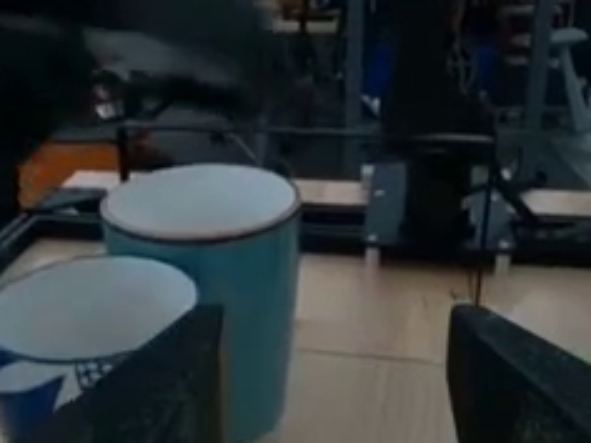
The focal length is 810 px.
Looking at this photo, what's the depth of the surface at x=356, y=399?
43.7cm
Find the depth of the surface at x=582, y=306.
61.8cm
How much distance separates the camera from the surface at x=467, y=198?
69.7cm
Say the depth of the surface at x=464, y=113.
63.2cm
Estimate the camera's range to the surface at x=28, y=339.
28.3cm
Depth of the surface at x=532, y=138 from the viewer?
262.0cm
